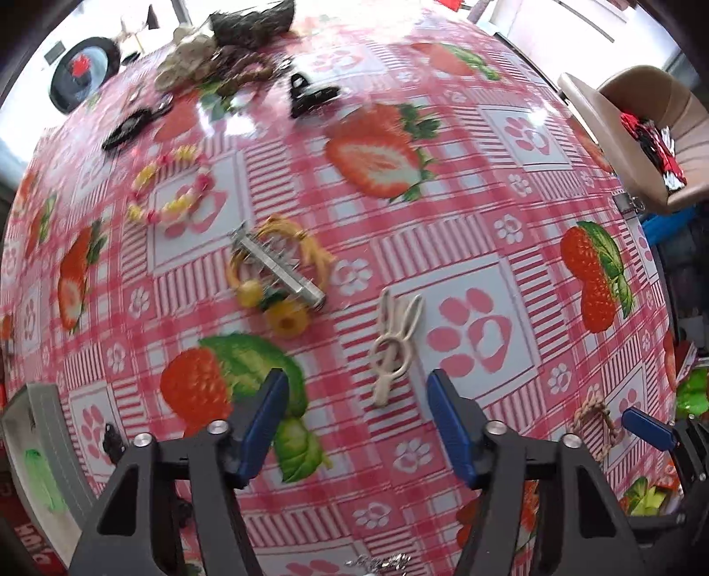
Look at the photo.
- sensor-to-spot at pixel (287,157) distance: 0.146 m
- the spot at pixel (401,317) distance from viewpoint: 0.129 m
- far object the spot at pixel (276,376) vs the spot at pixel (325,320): the spot at pixel (325,320)
